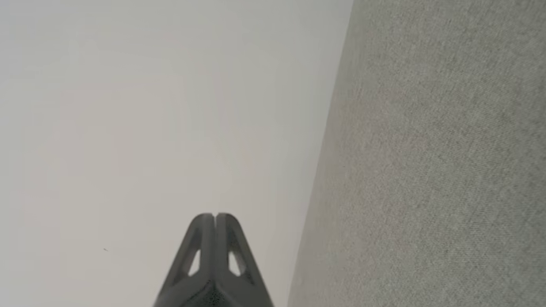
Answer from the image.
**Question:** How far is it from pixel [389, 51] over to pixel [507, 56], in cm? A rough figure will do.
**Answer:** Approximately 9 centimetres.

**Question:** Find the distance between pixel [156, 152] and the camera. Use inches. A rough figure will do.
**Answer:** The depth is 22 inches.

